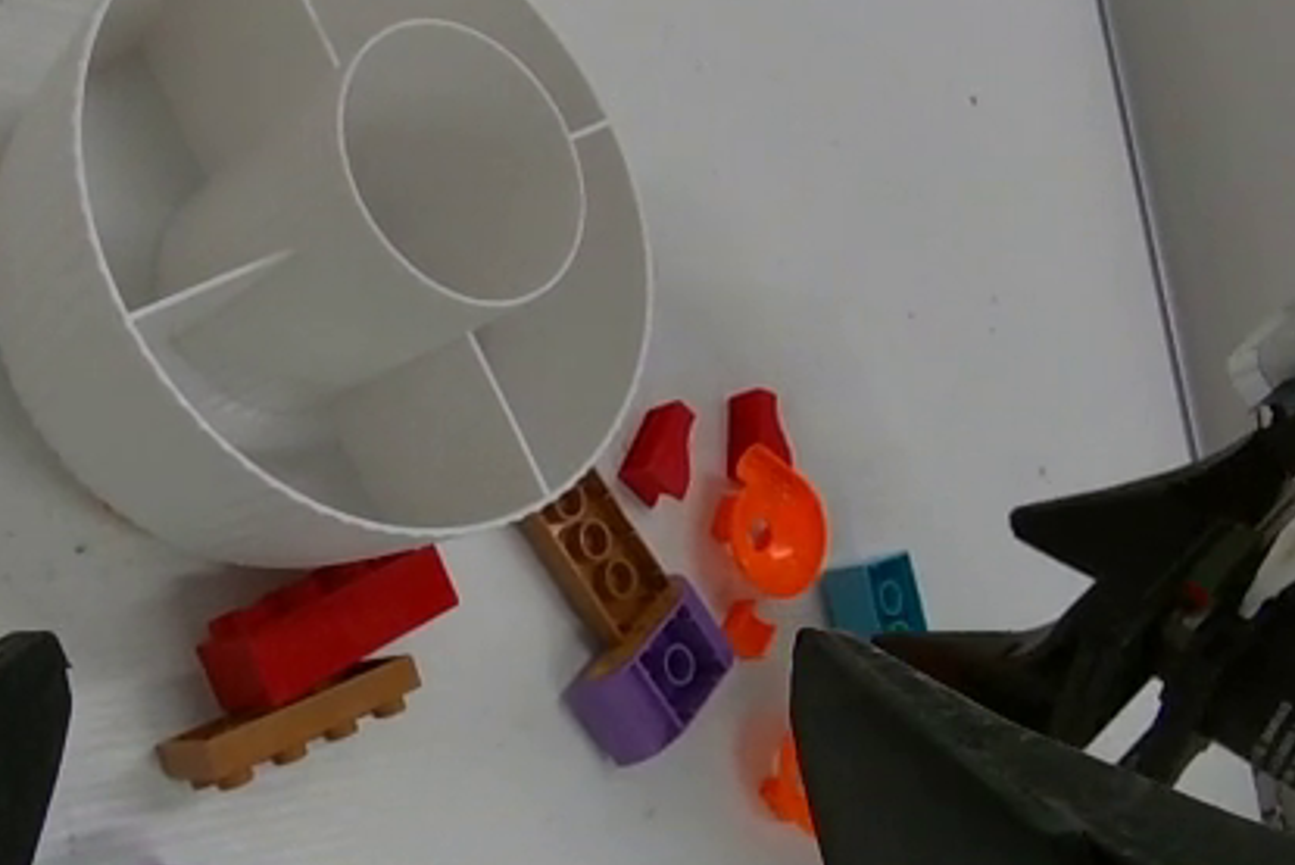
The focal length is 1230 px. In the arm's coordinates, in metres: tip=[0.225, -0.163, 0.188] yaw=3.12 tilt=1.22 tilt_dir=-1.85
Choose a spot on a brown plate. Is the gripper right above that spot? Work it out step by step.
Brown plate: pixel (288, 722)
Where the gripper would land: (11, 744)
Gap right in the picture: about 0.059 m
Gap up in the picture: about 0.006 m
Picture right, in the arm's axes = (cos(yaw), sin(yaw)) = (cos(3.12), sin(3.12)) = (-1.000, 0.022)
Picture up, in the arm's axes = (-sin(yaw), cos(yaw)) = (-0.022, -1.000)
Move = gap right * picture right + gap up * picture up = 0.059 * (-1.000, 0.022) + 0.006 * (-0.022, -1.000) = (-0.059, -0.005) m
New position = tip + move = (0.225, -0.163) + (-0.059, -0.005) = (0.166, -0.168) m
Distance to move = sqrt((-0.059)^2 + (-0.005)^2) = 0.059 m
Lined up (within 0.02 m)? 0.059 >= 0.02, so no
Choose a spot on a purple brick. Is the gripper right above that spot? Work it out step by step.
Purple brick: pixel (650, 676)
Where the gripper would land: (11, 744)
Gap right in the picture: about 0.195 m
Gap up in the picture: about 0.028 m
Picture right, in the arm's axes = (cos(yaw), sin(yaw)) = (cos(3.12), sin(3.12)) = (-1.000, 0.022)
Picture up, in the arm's axes = (-sin(yaw), cos(yaw)) = (-0.022, -1.000)
Move = gap right * picture right + gap up * picture up = 0.195 * (-1.000, 0.022) + 0.028 * (-0.022, -1.000) = (-0.196, -0.024) m
New position = tip + move = (0.225, -0.163) + (-0.196, -0.024) = (0.029, -0.187) m
Distance to move = sqrt((-0.196)^2 + (-0.024)^2) = 0.197 m
Lined up (within 0.02 m)? 0.197 >= 0.02, so no
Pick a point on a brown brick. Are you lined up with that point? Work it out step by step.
Brown brick: pixel (594, 560)
Where the gripper would land: (11, 744)
Gap right in the picture: about 0.176 m
Gap up in the picture: about 0.065 m
Picture right, in the arm's axes = (cos(yaw), sin(yaw)) = (cos(3.12), sin(3.12)) = (-1.000, 0.022)
Picture up, in the arm's axes = (-sin(yaw), cos(yaw)) = (-0.022, -1.000)
Move = gap right * picture right + gap up * picture up = 0.176 * (-1.000, 0.022) + 0.065 * (-0.022, -1.000) = (-0.177, -0.061) m
New position = tip + move = (0.225, -0.163) + (-0.177, -0.061) = (0.048, -0.224) m
Distance to move = sqrt((-0.177)^2 + (-0.061)^2) = 0.187 m
Lined up (within 0.02 m)? 0.187 >= 0.02, so no
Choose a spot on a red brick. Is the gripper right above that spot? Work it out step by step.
Red brick: pixel (326, 626)
Where the gripper would land: (11, 744)
Gap right in the picture: about 0.068 m
Gap up in the picture: about 0.030 m
Picture right, in the arm's axes = (cos(yaw), sin(yaw)) = (cos(3.12), sin(3.12)) = (-1.000, 0.022)
Picture up, in the arm's axes = (-sin(yaw), cos(yaw)) = (-0.022, -1.000)
Move = gap right * picture right + gap up * picture up = 0.068 * (-1.000, 0.022) + 0.030 * (-0.022, -1.000) = (-0.069, -0.029) m
New position = tip + move = (0.225, -0.163) + (-0.069, -0.029) = (0.156, -0.192) m
Distance to move = sqrt((-0.069)^2 + (-0.029)^2) = 0.075 m
Lined up (within 0.02 m)? 0.075 >= 0.02, so no
